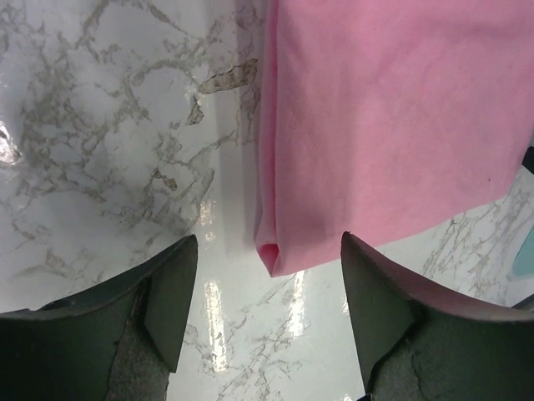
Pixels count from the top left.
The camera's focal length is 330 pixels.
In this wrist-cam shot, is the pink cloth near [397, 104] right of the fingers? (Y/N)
Y
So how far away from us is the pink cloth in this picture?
154 millimetres
